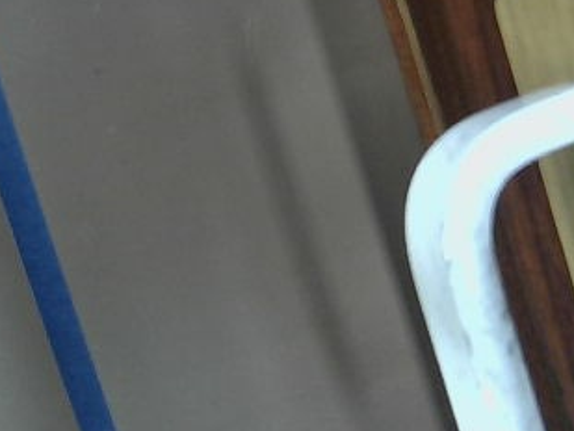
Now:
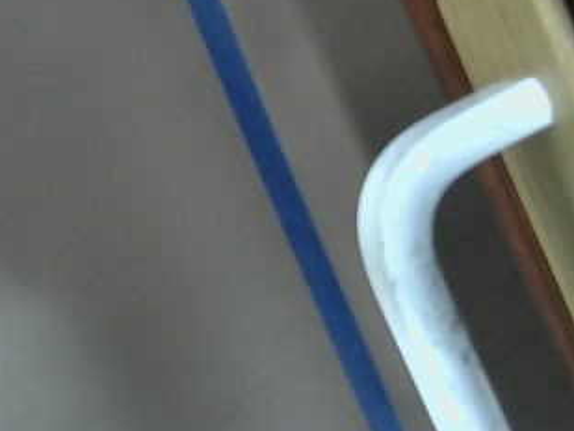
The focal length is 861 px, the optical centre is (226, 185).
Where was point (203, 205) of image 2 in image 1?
out of view
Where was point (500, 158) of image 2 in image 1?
moved
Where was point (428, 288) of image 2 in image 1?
moved
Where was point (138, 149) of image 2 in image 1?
out of view
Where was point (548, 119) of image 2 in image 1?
moved
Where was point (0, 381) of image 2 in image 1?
out of view
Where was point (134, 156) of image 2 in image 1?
out of view
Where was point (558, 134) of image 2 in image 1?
moved
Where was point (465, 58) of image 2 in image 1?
moved
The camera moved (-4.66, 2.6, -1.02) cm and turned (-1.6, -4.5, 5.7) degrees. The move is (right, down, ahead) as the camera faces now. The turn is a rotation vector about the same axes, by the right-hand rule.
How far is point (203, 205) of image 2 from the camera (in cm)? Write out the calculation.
Match in image 1: out of view, so can't triangulate
Depth ≈ 26.3 cm
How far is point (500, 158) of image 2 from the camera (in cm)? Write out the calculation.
Match in image 1: it moved, so can't triangulate
Depth ≈ 16.1 cm
